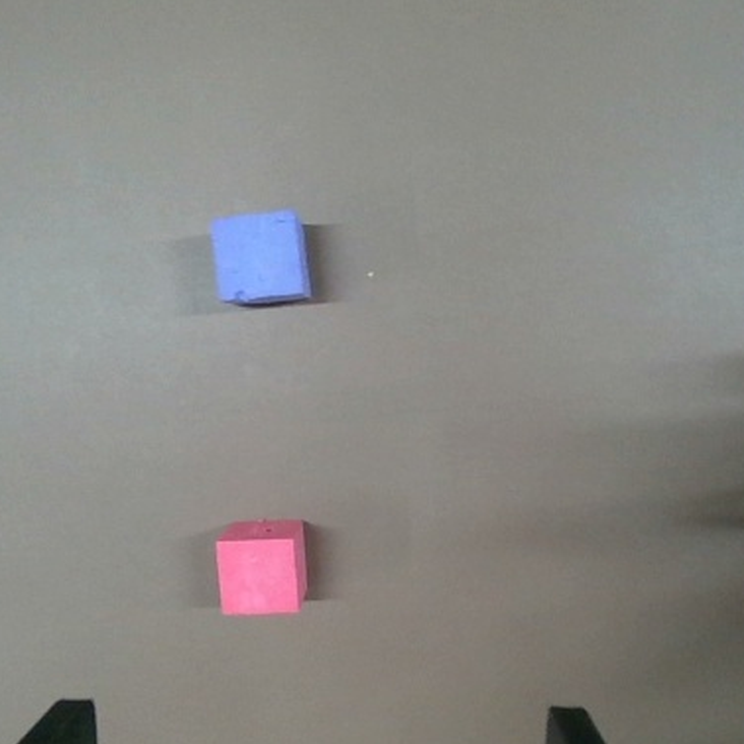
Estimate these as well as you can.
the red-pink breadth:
6.8 centimetres
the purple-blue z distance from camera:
54.8 centimetres
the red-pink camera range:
58.4 centimetres
